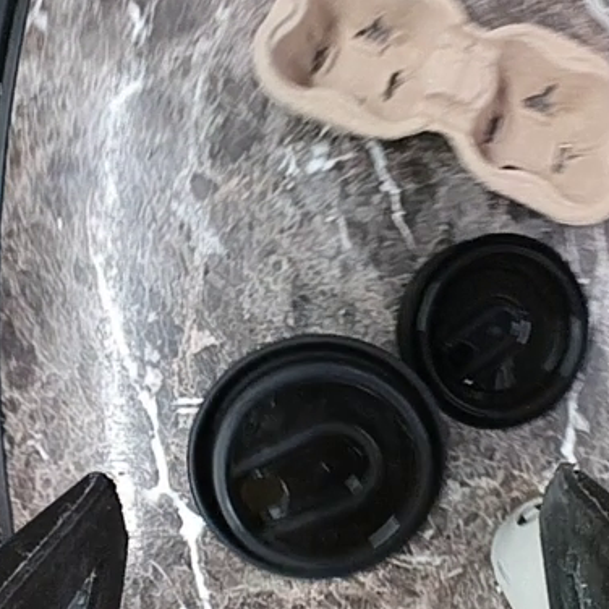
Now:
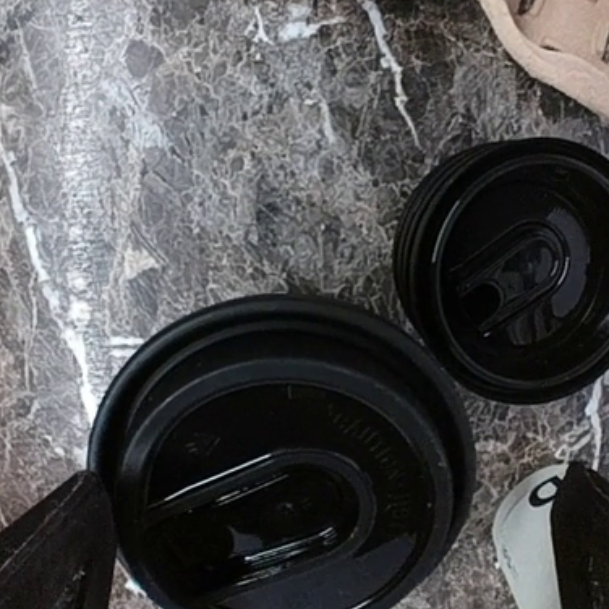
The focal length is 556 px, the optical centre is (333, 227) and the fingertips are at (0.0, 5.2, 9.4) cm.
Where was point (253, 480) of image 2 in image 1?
[301, 446]
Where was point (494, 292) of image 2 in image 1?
[470, 349]
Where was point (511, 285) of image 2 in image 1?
[483, 344]
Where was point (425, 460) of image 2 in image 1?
[413, 435]
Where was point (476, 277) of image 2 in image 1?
[456, 339]
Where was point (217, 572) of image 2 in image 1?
[275, 513]
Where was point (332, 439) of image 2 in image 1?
[348, 415]
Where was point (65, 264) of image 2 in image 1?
[143, 341]
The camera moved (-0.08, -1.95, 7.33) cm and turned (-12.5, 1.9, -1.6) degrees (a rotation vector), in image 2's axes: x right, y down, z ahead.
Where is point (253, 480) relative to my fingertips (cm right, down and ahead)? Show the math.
Match in image 1: (301, 446)
Lens distortion: noticeable, but triangulation still works here
Without the rotation = (301, 446) rotated by (12.5, -1.9, 1.6) degrees = (281, 314)
Parallax in y = 314 - 480 = -166 px
Pixels from centre = 314 - 227 = 87 px
Depth = (focal length * move down - pixels from centre * move ahead) / parallax = (556 * (-1.95) - 87 * 7.33) / (-166) = (-1084.2 - 637.71) / (-166) = -1721.91 / (-166) = 10.4 cm
Right of the camera ≈ -1.6 cm
Down from the camera ≈ 5.1 cm
Offset = (right, down, depth) - fingertips = (-1.6, 5.1, 10.4) - (0.0, 5.2, 9.4) = (-1.6, -0.1, 1.0) cm
Between the fingers? maybe
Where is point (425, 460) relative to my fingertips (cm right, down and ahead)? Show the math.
Match in image 1: (413, 435)
Lens distortion: noticeable, but triangulation still works here
Without the rotation = (413, 435) rotated by (12.5, -1.9, 1.6) degrees = (387, 306)
Parallax in y = 306 - 460 = -154 px
Pixels from centre = 306 - 227 = 79 px
Depth = (focal length * move down - pixels from centre * move ahead) / parallax = (556 * (-1.95) - 79 * 7.33) / (-154) = (-1084.2 - 579.07) / (-154) = -1663.27 / (-154) = 10.8 cm
Right of the camera ≈ 1.9 cm
Down from the camera ≈ 4.9 cm
Offset = (right, down, depth) - fingertips = (1.9, 4.9, 10.8) - (0.0, 5.2, 9.4) = (1.9, -0.3, 1.4) cm
Between the fingers? maybe
